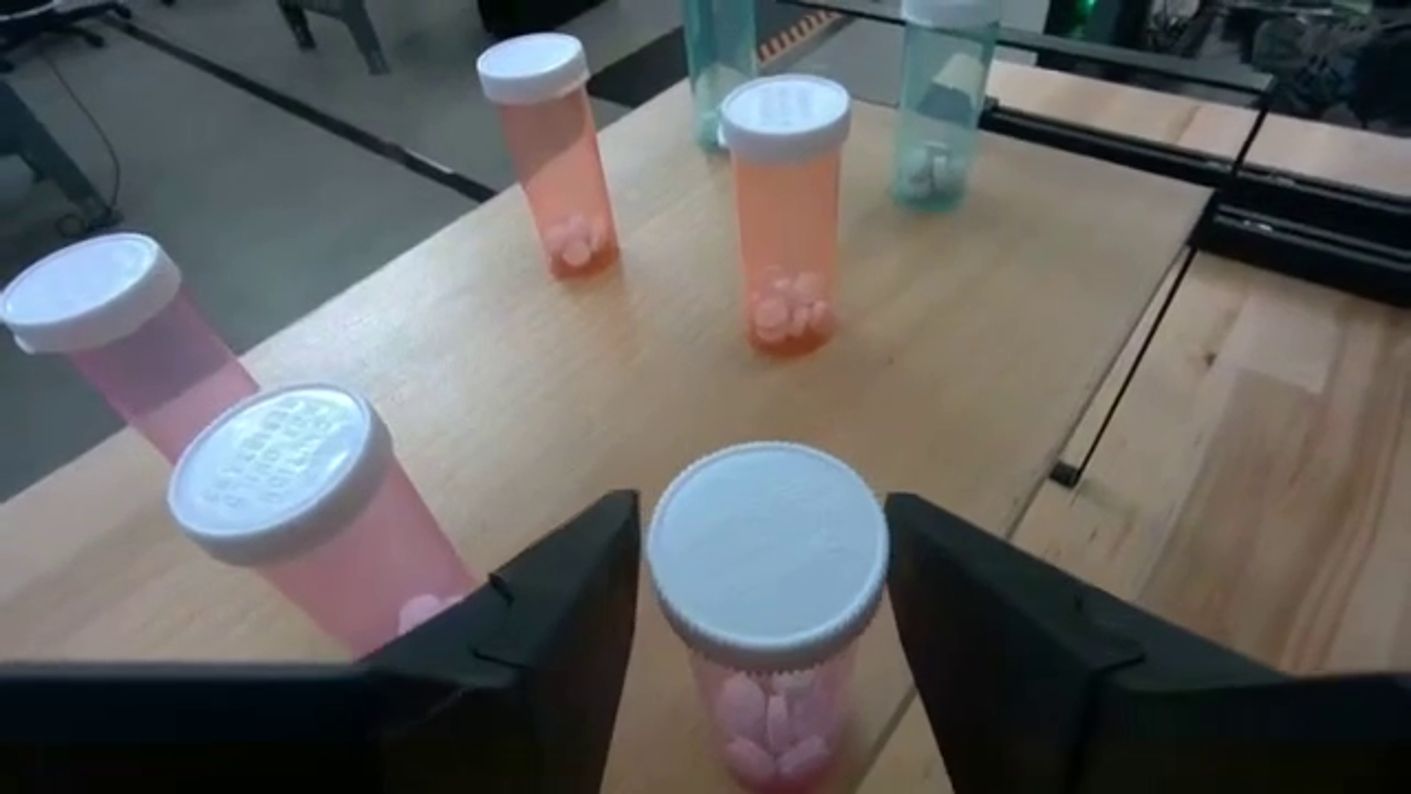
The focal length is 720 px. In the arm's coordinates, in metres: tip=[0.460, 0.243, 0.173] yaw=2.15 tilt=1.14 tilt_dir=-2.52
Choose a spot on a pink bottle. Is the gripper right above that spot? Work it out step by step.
Pink bottle: pixel (768, 585)
Going straight down, the gripper lands at: (784, 632)
Offset right in the picture ≈ -0.001 m
Offset up in the picture ≈ -0.024 m (measured in the arm's xy plane; from this camera angle, the point appears above the landing spot)
Picture right, in the arm's axes = (cos(yaw), sin(yaw)) = (cos(2.15), sin(2.15)) = (-0.547, 0.837)
Picture up, in the arm's axes = (-sin(yaw), cos(yaw)) = (-0.837, -0.547)
Move = offset right × picture right + offset up × picture up = -0.001 × (-0.547, 0.837) + (-0.024) × (-0.837, -0.547) = (0.021, 0.012) m
New position = tip + move = (0.460, 0.243) + (0.021, 0.012) = (0.481, 0.255) m
Length of the move = √(0.021² + 0.012²) = 0.024 m
Lined up (within 0.02 m)? 0.024 ≥ 0.02, so no
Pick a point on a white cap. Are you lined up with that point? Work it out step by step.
White cap: pixel (768, 541)
Going straight down, the gripper lands at: (784, 632)
Offset right in the picture ≈ -0.001 m
Offset up in the picture ≈ -0.018 m (measured in the arm's xy plane; from this camera angle, the point appears above the landing spot)
Picture right, in the arm's axes = (cos(yaw), sin(yaw)) = (cos(2.15), sin(2.15)) = (-0.547, 0.837)
Picture up, in the arm's axes = (-sin(yaw), cos(yaw)) = (-0.837, -0.547)
Move = offset right × picture right + offset up × picture up = -0.001 × (-0.547, 0.837) + (-0.018) × (-0.837, -0.547) = (0.016, 0.009) m
New position = tip + move = (0.460, 0.243) + (0.016, 0.009) = (0.476, 0.252) m
Length of the move = √(0.016² + 0.009²) = 0.018 m
Lined up (within 0.02 m)? 0.018 < 0.02, so yes
